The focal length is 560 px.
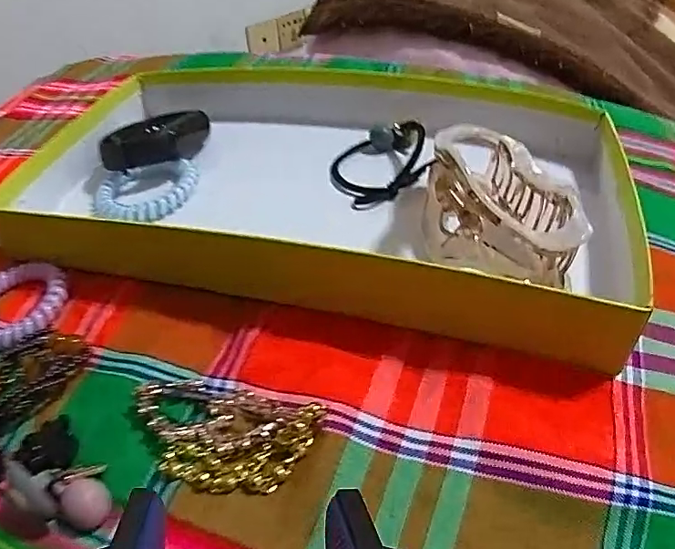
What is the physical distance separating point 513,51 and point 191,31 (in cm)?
81.8

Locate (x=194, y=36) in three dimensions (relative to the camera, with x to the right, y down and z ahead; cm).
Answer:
(-26.9, -49.6, 105.0)

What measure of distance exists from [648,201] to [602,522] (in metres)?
0.183

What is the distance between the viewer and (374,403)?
0.174 meters

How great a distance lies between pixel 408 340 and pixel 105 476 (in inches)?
4.39

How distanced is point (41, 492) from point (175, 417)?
0.052m

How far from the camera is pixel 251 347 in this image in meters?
0.193

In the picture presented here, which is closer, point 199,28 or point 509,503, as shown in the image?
point 509,503

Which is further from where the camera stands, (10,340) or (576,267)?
(576,267)

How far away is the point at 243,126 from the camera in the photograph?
1.051ft

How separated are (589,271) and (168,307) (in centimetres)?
17.2

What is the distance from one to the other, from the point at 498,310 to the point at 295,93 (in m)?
0.190

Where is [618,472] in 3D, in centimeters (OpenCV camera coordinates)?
(9.0, 5.6, 15.1)

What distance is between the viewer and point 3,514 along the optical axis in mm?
145

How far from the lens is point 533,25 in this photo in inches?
16.86

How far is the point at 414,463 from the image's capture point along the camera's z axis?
159 millimetres

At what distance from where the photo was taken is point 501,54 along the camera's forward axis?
0.422 metres

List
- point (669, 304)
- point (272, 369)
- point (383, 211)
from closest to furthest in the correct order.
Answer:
point (272, 369) → point (669, 304) → point (383, 211)

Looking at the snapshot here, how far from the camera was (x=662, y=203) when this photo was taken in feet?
0.852

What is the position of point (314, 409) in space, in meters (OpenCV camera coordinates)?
(-0.007, 0.041, 0.169)

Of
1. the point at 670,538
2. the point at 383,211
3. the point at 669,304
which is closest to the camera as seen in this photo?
the point at 670,538

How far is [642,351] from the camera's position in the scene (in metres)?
0.188

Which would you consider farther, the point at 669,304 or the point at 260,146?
the point at 260,146
